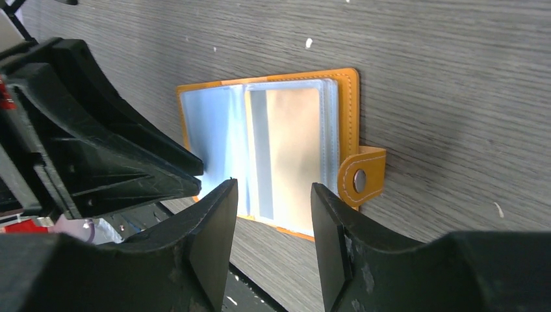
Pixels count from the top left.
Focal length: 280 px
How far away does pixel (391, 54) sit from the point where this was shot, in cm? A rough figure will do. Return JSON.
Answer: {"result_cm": 13}
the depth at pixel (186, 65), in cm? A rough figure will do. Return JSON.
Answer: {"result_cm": 23}
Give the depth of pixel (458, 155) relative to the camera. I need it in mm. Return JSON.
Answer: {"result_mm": 125}
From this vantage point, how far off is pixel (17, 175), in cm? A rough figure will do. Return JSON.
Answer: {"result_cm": 15}
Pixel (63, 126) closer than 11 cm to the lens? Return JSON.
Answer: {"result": false}
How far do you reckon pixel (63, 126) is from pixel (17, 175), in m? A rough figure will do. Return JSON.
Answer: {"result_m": 0.04}
